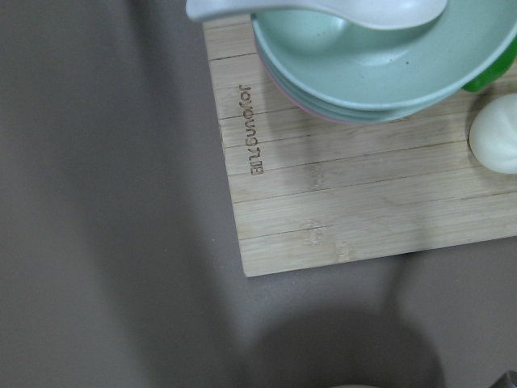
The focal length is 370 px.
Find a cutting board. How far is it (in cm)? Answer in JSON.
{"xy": [327, 193], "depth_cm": 30.1}
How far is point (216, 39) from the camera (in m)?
0.28
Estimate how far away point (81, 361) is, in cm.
33.7
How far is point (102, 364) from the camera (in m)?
0.34
